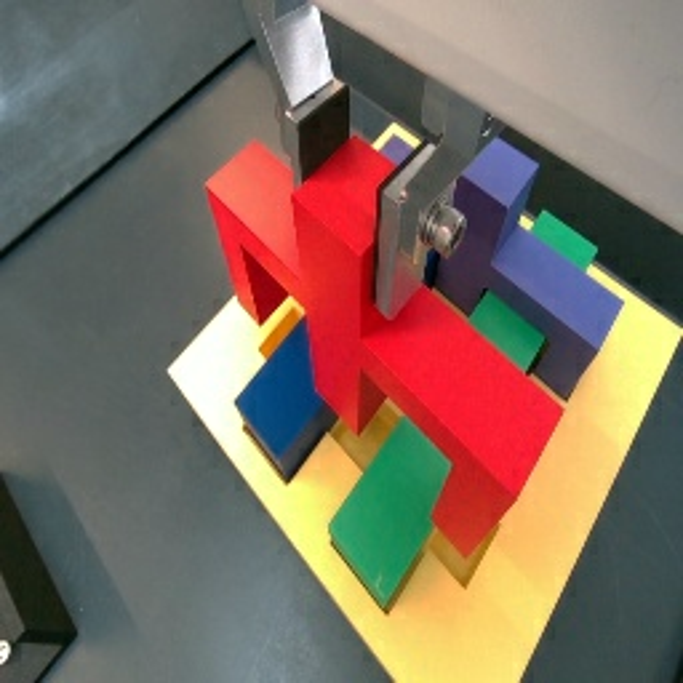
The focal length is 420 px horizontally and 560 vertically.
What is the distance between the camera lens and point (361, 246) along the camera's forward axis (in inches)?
5.04

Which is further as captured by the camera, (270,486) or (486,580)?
(270,486)

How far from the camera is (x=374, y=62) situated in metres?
0.42

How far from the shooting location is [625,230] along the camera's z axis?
0.32 m

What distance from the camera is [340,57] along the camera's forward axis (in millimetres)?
451

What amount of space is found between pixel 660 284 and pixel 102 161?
503 mm

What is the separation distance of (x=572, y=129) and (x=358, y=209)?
3.02 inches

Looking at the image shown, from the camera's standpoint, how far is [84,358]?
336 mm

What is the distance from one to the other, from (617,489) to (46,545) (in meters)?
0.39

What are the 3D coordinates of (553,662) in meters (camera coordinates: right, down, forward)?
(0.128, 0.141, 0.240)

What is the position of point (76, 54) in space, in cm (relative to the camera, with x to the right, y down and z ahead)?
(-25.1, -20.9, 40.1)

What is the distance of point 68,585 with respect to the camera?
272mm

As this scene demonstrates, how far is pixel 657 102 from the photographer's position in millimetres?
55

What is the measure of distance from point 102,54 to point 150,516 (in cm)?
34.6

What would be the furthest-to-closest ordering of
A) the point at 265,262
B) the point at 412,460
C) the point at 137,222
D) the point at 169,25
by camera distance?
1. the point at 169,25
2. the point at 137,222
3. the point at 412,460
4. the point at 265,262

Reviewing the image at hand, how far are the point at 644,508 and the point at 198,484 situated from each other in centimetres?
29.8

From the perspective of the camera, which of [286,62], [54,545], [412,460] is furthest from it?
[54,545]

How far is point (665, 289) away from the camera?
31.6 centimetres

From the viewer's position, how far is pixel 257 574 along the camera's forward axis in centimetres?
26.7

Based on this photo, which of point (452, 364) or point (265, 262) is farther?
point (265, 262)

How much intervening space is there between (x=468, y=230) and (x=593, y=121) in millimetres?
174

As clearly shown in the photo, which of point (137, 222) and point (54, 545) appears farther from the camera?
point (137, 222)

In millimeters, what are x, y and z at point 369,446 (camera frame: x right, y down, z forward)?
(22, 49, 260)
